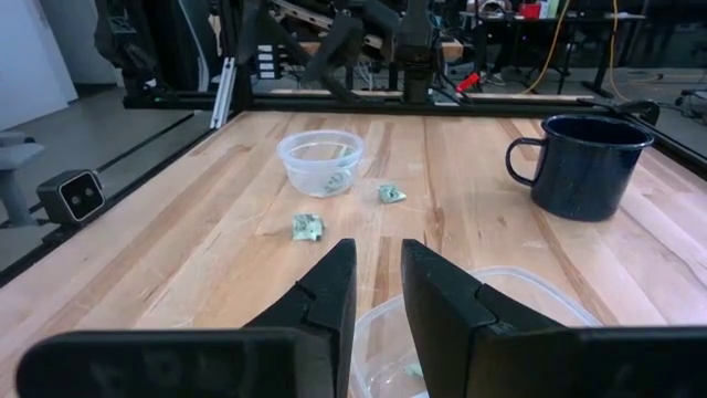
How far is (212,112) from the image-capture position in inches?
29.99

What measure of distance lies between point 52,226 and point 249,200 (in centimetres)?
21.2

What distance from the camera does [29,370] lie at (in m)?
0.035

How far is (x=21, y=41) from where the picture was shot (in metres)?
3.208

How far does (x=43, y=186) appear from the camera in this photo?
0.372m

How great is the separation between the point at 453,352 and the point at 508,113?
727 millimetres

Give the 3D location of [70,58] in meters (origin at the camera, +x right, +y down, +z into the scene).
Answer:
(-2.949, -1.473, 3.746)

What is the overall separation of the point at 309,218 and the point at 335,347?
348 mm

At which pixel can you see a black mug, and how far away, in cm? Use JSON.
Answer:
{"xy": [580, 166], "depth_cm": 37.4}

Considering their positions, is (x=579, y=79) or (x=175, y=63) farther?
(x=579, y=79)

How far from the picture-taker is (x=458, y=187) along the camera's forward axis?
0.466 meters

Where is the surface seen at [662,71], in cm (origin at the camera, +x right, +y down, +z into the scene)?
(338.4, -138.2, 388.6)

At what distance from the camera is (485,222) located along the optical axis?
396 mm

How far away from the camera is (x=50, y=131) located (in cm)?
302.6

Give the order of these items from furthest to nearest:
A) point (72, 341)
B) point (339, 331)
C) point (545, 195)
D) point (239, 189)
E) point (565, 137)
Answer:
1. point (239, 189)
2. point (545, 195)
3. point (565, 137)
4. point (339, 331)
5. point (72, 341)

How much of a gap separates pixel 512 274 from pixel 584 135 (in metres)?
0.218

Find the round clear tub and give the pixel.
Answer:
[320,160]

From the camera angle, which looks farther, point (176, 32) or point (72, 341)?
point (176, 32)

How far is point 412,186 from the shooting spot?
47.1 cm
